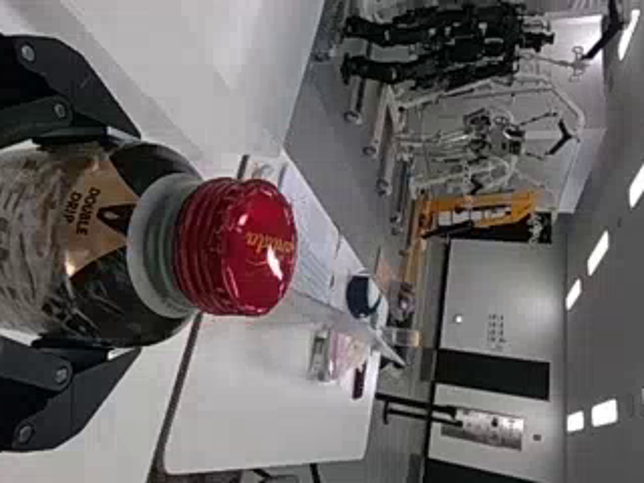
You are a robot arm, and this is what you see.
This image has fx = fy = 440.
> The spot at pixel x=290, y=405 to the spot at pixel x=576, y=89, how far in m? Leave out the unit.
6.50
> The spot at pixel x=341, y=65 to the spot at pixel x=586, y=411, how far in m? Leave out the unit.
6.29
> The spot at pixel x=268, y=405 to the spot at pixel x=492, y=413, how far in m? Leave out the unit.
8.18
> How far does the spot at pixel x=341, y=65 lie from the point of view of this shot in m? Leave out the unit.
3.13
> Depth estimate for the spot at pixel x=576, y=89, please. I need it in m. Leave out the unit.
5.86
